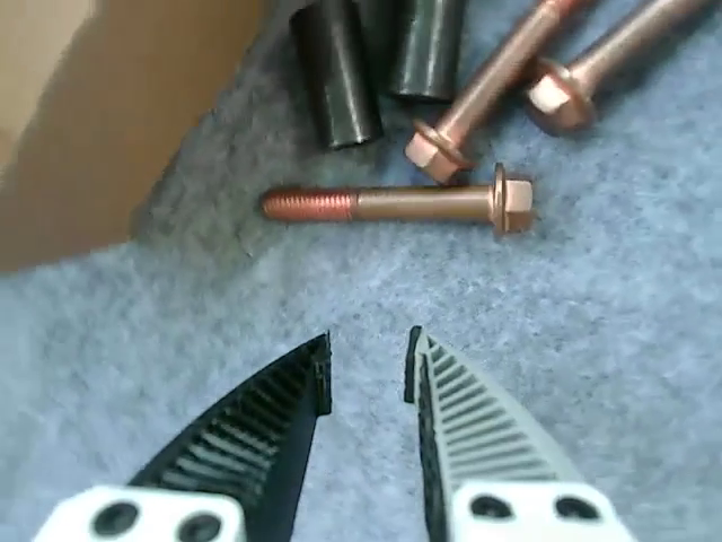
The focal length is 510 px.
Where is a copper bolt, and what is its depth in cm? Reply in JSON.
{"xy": [389, 202], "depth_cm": 14.9}
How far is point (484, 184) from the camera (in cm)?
14.9
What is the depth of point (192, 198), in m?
0.17
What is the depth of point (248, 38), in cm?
15.2
